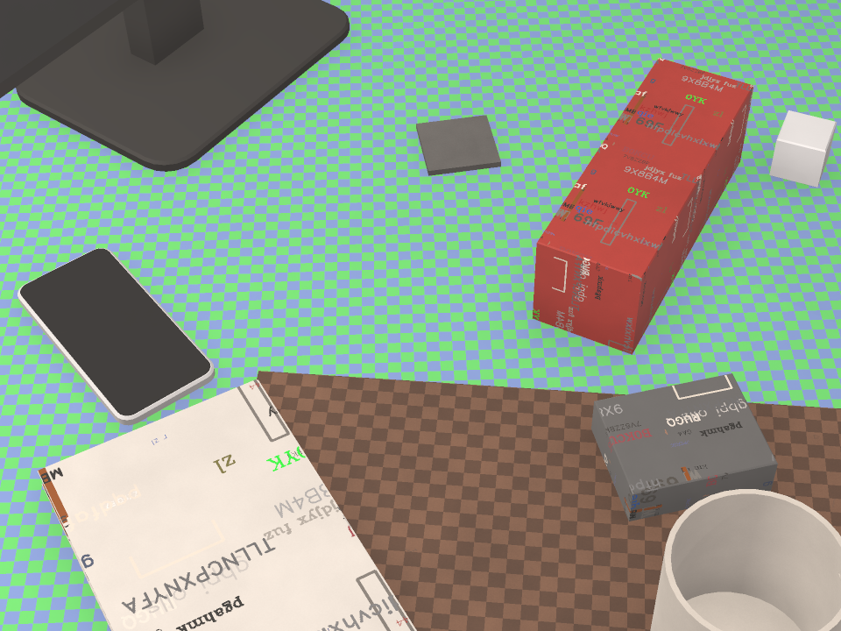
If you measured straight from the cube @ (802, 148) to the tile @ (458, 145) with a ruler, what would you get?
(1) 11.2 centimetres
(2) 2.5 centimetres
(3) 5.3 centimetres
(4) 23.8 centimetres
4
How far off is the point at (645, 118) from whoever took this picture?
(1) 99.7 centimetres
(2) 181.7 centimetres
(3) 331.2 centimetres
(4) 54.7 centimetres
1
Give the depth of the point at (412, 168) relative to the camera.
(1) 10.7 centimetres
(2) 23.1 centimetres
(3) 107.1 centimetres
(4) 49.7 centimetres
3
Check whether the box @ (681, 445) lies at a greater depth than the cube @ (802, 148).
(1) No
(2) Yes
1
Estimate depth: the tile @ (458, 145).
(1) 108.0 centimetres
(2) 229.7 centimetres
1
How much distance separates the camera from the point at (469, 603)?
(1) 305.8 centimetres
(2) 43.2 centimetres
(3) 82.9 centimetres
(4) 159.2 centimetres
3
